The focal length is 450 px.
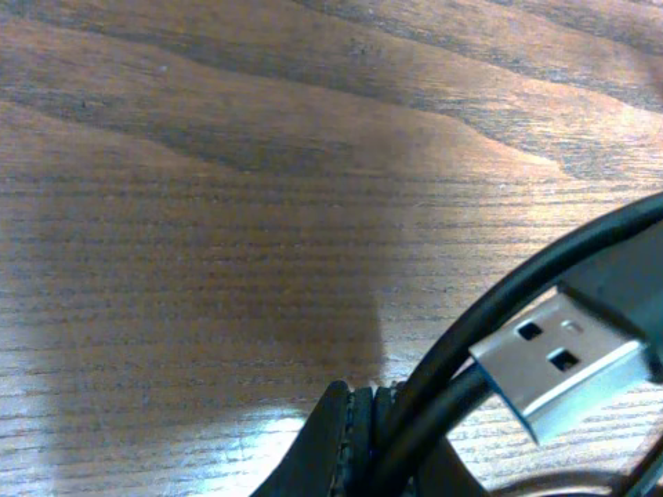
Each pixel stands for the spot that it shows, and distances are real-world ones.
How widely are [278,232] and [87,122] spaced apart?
42 millimetres

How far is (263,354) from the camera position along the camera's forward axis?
101mm

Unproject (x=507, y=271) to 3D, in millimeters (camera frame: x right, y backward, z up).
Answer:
(45, -111, -6)

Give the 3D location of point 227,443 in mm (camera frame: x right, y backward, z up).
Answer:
(-23, -101, -43)

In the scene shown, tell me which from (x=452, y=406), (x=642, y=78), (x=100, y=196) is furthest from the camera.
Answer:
(x=642, y=78)

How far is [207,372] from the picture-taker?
99 millimetres

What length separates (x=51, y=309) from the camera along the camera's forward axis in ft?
0.302

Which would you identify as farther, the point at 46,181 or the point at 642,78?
the point at 642,78

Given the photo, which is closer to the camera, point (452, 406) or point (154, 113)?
point (452, 406)

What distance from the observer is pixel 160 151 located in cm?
9.3

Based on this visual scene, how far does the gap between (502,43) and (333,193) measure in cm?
5.5

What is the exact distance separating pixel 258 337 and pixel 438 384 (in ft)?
0.141

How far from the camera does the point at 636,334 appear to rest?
5.9cm

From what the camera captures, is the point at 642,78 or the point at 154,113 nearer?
the point at 154,113

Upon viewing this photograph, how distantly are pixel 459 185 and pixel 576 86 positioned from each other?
4.2cm

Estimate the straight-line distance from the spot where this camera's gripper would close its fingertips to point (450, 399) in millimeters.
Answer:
29

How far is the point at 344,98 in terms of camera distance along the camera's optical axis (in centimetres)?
9.9

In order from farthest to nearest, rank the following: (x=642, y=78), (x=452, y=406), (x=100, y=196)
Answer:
(x=642, y=78)
(x=100, y=196)
(x=452, y=406)

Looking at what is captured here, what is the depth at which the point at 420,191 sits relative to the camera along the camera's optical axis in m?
0.104

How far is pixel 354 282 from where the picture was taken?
103mm

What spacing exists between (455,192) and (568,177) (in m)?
0.033

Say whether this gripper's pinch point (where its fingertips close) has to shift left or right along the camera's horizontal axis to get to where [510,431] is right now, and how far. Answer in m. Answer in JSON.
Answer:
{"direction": "right", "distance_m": 0.040}

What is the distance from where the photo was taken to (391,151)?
0.335 feet

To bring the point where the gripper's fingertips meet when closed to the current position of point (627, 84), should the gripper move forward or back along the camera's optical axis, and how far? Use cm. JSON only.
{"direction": "forward", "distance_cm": 1.8}

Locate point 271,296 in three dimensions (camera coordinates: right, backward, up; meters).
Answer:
(-0.013, -0.100, -0.010)

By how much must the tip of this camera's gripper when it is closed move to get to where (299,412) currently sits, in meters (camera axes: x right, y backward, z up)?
(-0.015, -0.009, -0.004)
